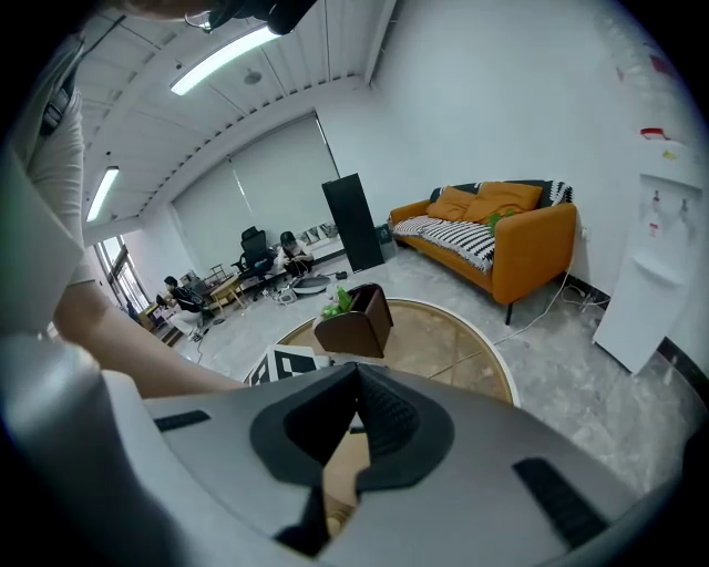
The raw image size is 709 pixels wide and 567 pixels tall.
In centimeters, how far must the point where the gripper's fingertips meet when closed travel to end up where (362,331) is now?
21.1

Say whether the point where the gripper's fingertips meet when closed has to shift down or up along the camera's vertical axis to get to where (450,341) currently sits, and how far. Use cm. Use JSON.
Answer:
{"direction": "down", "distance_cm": 8.1}

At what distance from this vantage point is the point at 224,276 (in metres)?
3.12

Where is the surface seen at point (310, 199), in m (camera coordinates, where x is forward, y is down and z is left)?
(2.883, -1.558, 0.861)

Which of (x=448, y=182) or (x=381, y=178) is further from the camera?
(x=381, y=178)

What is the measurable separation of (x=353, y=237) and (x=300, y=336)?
156.1cm

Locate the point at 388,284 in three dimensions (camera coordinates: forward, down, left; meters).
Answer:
(1.604, 0.007, -0.303)

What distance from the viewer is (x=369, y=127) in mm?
2268

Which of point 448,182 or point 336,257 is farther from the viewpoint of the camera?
point 336,257

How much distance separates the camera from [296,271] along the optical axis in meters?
2.46

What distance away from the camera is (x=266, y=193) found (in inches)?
107.65

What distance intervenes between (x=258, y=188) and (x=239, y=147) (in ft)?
3.04

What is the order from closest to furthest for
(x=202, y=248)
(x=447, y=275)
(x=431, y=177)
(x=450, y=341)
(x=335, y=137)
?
(x=450, y=341) → (x=447, y=275) → (x=431, y=177) → (x=335, y=137) → (x=202, y=248)

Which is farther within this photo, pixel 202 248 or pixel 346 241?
pixel 202 248

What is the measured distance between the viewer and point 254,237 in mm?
2801

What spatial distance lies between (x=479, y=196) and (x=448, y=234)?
0.49 meters

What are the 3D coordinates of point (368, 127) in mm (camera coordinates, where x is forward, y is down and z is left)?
(2271, -2677, -196)

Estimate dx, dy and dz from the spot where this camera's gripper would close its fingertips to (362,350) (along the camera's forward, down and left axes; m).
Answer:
(0.239, 0.091, -0.020)

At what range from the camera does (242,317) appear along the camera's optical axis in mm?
2174

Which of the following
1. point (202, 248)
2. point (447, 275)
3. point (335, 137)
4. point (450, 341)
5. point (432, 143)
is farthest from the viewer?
point (202, 248)

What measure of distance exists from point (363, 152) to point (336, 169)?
1.904 feet

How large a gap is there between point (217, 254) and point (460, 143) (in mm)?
4522

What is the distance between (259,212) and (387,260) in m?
2.62

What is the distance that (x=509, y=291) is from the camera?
634mm

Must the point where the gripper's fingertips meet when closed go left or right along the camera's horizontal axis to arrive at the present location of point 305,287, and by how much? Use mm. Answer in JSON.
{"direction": "left", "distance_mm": 613}

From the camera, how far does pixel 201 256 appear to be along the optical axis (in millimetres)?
3019

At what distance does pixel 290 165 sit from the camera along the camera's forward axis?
258.7 cm
